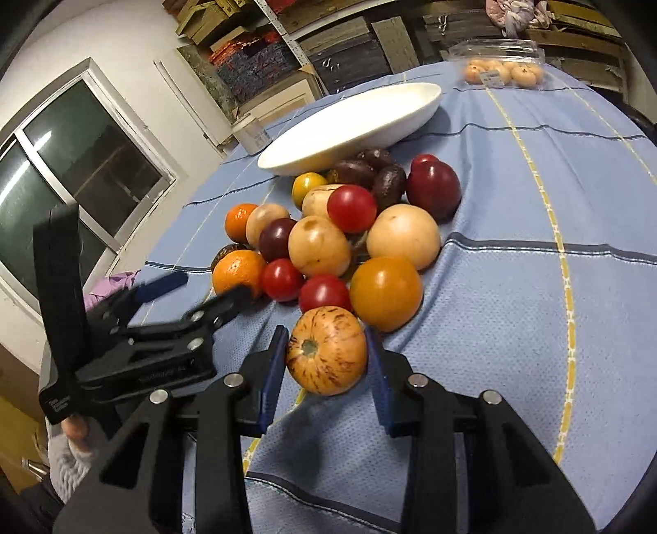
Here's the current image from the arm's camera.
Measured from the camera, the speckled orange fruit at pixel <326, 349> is 103 millimeters away.
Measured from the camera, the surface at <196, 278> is 290 millimeters away.
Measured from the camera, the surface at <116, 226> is 1019 millimeters away.
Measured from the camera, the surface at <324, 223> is 156 millimeters away.
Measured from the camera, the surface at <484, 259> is 129 millimeters away.
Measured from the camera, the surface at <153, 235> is 1150 millimeters away.
